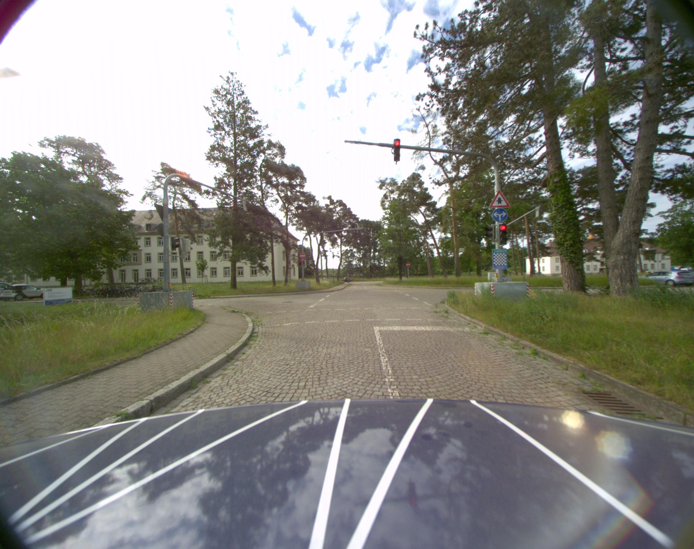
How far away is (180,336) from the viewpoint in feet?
22.0

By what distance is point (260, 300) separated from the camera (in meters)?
17.8

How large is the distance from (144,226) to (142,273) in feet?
36.6

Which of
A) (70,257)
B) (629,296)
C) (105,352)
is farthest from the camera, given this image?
(70,257)

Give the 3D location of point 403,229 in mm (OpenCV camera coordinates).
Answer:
(8436, -7258, 37432)

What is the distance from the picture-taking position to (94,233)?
71.9 feet

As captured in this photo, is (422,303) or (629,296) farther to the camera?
(422,303)

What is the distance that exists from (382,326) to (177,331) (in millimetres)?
6175

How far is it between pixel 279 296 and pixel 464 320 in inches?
661

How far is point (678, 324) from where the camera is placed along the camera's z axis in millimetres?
5743

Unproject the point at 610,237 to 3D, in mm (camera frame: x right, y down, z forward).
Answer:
(10299, -1538, 9586)

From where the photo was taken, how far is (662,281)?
925 inches

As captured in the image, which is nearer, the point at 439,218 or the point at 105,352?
the point at 105,352

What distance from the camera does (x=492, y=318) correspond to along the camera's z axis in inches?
294

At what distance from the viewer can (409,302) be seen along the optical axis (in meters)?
14.9

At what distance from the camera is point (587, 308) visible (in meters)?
8.32

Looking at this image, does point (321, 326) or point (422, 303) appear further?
point (422, 303)

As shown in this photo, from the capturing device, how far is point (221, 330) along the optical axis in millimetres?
8199

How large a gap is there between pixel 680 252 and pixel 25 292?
445 ft

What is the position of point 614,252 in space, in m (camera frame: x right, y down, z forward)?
(10.14, -0.95, 9.29)

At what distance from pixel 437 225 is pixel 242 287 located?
29011mm

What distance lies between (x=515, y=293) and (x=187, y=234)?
49934 millimetres

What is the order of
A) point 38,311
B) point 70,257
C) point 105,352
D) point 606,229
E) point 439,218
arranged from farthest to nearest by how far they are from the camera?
point 439,218
point 70,257
point 38,311
point 606,229
point 105,352
